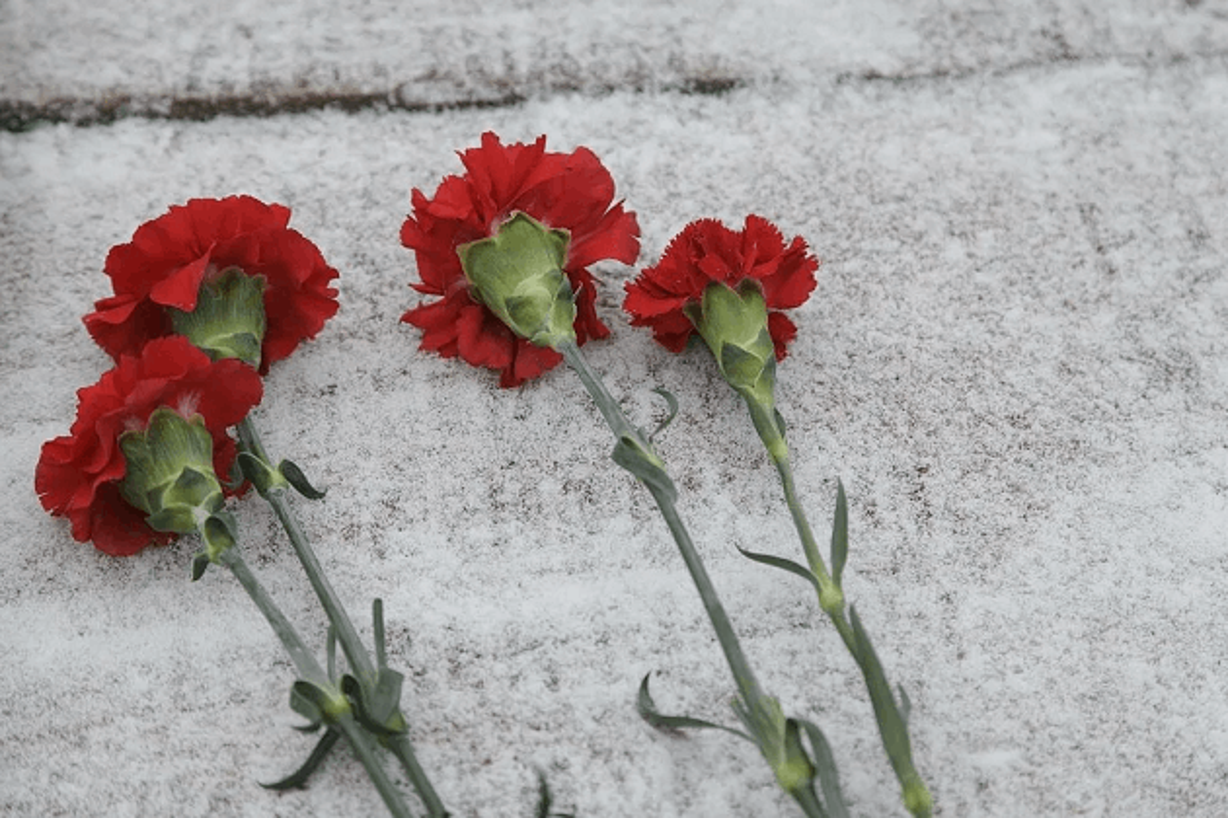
Hey, how wide's the carnation flower head at x=207, y=260 (cm)? Round it. Format: JSON
Answer:
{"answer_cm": 6}
Width of the red carnation at x=482, y=219 please. Answer in cm. Round it. Format: JSON
Answer:
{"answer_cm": 7}
Camera-to-red carnation at x=482, y=219 range (cm)? Round it. Format: JSON
Answer:
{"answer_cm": 53}
How far do you reckon the carnation flower head at x=207, y=260 is from the red carnation at x=482, y=219 (cm)? Round it. Format: JSON
Answer:
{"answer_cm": 7}
